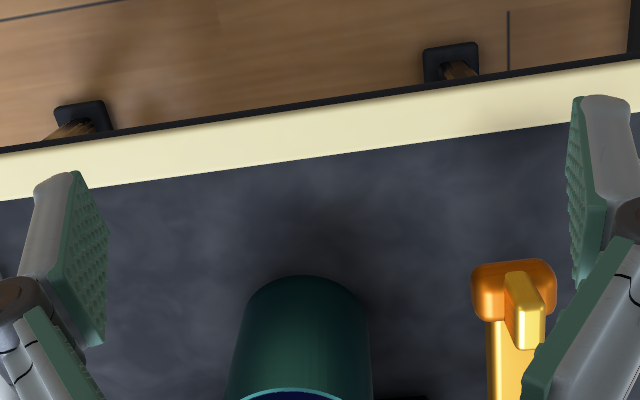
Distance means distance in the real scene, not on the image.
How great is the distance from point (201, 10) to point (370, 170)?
0.768m

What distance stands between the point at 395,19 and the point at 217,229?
0.743 meters

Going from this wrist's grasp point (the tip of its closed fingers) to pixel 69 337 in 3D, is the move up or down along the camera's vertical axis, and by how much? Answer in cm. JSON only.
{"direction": "down", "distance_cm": 4.0}

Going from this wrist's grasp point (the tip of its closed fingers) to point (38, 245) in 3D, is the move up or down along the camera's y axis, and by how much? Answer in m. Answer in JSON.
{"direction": "down", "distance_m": 0.020}

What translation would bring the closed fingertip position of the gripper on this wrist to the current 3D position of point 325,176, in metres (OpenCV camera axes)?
(0.003, -0.005, 0.173)

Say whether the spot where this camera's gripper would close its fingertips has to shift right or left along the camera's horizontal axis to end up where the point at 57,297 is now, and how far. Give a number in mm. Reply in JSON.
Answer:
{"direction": "left", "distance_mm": 60}

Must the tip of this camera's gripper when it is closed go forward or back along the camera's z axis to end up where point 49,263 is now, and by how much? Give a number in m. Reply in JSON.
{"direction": "back", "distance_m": 0.038}

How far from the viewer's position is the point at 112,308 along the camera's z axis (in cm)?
38.2

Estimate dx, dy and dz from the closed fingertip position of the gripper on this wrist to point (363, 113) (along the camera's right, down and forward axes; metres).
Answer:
(0.024, -0.040, 0.145)

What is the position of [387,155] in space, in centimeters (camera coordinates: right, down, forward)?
(4.1, -2.7, 32.3)

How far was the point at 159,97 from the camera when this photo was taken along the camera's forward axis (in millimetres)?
1055

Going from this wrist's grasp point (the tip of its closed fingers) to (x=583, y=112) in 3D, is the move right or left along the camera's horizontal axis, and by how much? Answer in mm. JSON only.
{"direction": "right", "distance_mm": 66}

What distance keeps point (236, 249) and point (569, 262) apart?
0.220 meters

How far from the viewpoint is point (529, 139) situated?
0.316 meters

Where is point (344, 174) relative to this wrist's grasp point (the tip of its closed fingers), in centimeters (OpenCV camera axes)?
(1.4, -0.7, 17.2)

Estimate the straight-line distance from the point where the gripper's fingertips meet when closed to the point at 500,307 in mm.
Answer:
147

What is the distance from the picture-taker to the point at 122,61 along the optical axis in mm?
1025

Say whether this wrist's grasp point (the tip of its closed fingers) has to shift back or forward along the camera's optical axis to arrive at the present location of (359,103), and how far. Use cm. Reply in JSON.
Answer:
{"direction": "forward", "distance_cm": 14.4}

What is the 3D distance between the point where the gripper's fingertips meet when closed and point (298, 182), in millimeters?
175

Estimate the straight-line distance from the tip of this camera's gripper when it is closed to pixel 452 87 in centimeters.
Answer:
16.7
